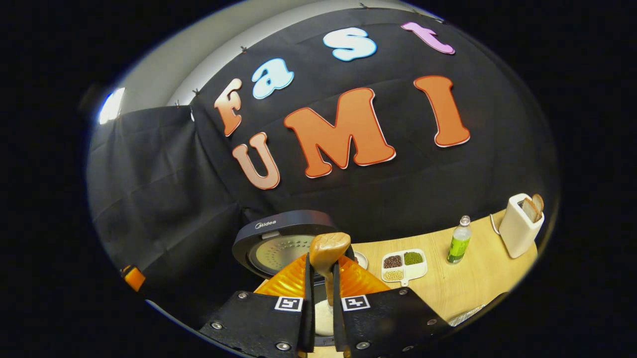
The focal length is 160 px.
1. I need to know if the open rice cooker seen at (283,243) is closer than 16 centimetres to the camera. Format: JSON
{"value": false}
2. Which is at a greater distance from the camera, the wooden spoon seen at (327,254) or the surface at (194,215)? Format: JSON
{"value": "surface at (194,215)"}
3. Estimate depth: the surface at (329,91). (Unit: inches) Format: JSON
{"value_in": 20.3}
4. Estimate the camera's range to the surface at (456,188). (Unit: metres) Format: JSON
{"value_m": 0.460}
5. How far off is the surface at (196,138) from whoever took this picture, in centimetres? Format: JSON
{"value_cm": 86.1}
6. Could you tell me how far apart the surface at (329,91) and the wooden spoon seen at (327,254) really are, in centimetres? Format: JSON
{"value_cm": 61.3}
